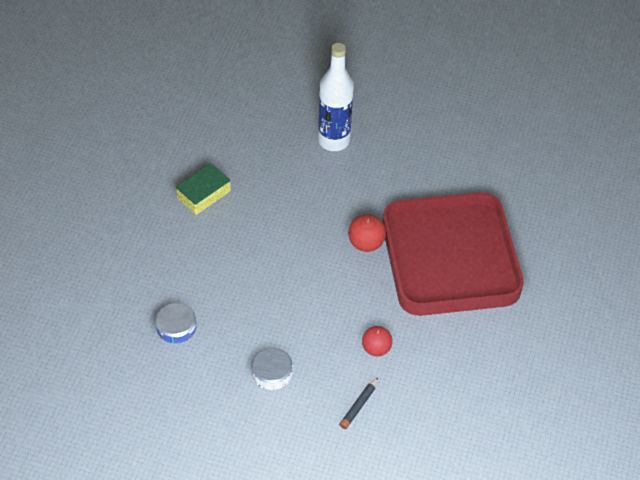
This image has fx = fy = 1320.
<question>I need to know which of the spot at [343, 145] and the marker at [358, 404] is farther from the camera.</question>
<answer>The spot at [343, 145]</answer>
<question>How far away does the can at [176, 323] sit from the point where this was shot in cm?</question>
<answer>276 cm</answer>
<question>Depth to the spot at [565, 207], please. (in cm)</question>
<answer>302 cm</answer>
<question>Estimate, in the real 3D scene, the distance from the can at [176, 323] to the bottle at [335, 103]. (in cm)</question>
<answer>62 cm</answer>
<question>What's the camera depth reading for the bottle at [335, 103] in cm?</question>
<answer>297 cm</answer>
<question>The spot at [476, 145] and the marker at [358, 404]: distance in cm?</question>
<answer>77 cm</answer>
